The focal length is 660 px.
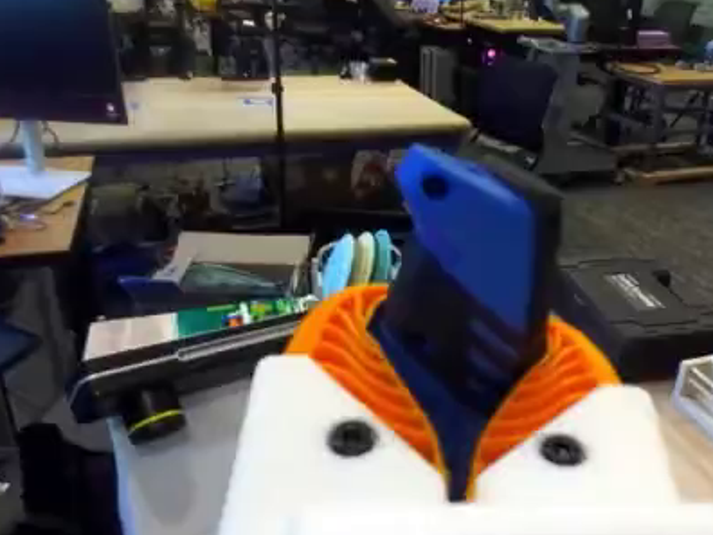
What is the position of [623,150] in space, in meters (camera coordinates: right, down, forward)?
(1.811, -0.797, 4.266)

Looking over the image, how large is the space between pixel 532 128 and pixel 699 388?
2625 mm

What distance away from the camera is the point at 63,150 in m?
1.939

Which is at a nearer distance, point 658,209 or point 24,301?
point 24,301

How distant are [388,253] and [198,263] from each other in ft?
1.504

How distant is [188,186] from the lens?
3.258 meters

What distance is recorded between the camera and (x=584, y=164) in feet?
13.241

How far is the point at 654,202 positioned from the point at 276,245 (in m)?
3.180

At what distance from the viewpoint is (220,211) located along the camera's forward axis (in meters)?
3.006

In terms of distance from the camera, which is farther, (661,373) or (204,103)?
(204,103)

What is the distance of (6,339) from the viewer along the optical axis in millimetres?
844

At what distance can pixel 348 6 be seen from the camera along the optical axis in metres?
4.554

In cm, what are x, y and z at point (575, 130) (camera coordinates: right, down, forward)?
(163.8, -103.0, 475.7)

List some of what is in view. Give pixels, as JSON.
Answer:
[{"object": "screwdriver", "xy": [472, 308]}]

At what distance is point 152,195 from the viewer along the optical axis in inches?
127.11

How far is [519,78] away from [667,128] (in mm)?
1976

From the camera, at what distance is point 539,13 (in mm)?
4619

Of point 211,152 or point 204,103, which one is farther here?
point 204,103
